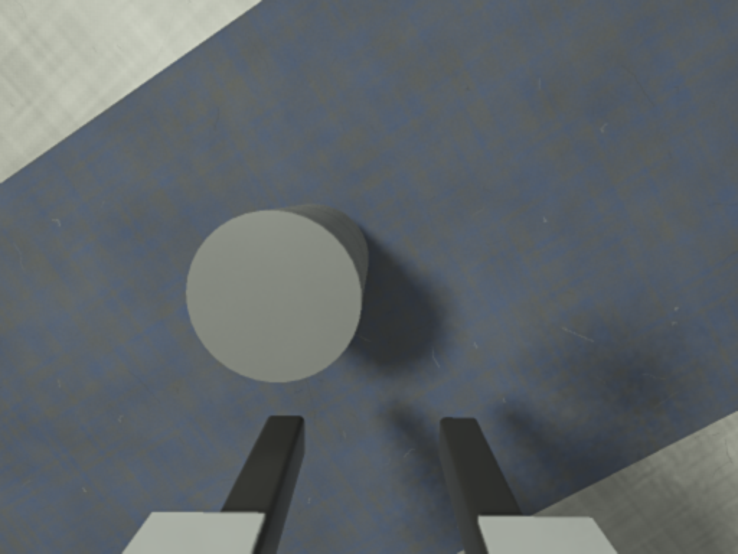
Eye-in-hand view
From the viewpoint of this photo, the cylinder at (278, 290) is 116mm away.
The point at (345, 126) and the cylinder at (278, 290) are 91mm apart.
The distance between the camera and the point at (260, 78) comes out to 178mm.
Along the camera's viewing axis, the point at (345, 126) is 181mm out.
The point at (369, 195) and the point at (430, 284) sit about 44mm from each other.
